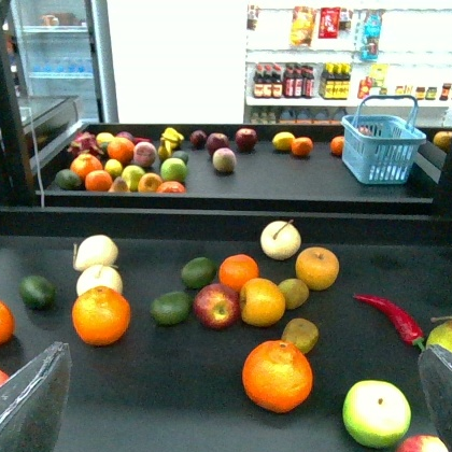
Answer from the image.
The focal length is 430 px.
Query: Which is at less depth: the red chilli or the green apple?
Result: The green apple
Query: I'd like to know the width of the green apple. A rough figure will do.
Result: 9cm
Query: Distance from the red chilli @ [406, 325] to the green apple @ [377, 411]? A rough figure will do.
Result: 26cm
